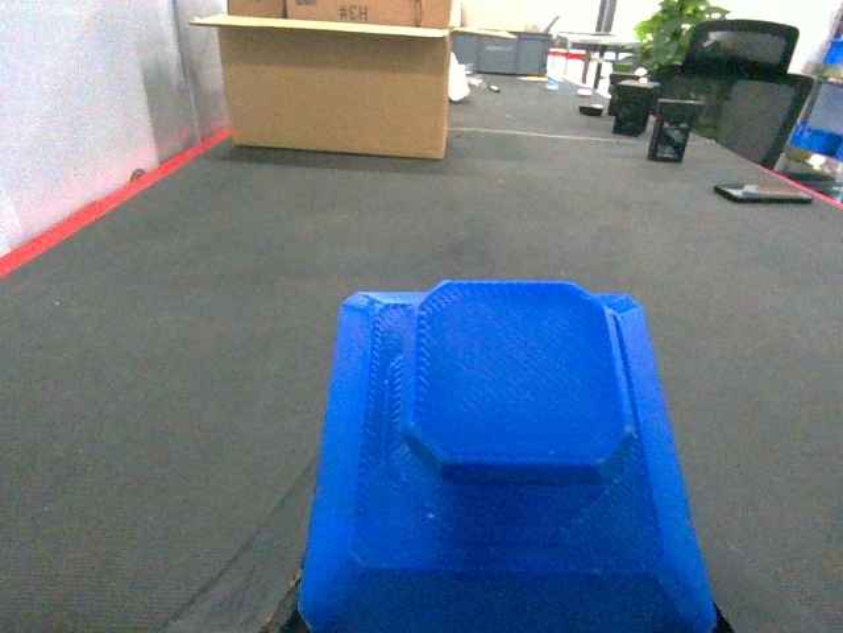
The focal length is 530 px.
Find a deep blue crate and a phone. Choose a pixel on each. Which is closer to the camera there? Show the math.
Deep blue crate: at (510, 514), depth ≈ 6.2 cm
Phone: at (783, 194), depth ≈ 104.1 cm
Depths: 6.2 < 104.1
Closer: deep blue crate
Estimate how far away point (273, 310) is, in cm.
57.2
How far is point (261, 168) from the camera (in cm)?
102.7
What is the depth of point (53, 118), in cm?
74.8
